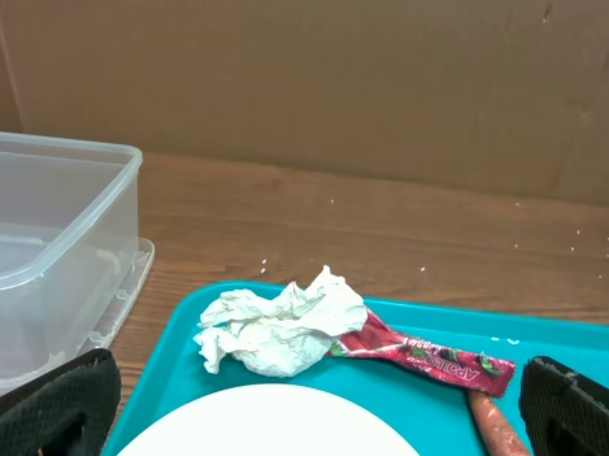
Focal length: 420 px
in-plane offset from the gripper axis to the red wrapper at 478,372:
10.5 cm right; 14.1 cm down
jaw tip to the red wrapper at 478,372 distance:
22.4 cm
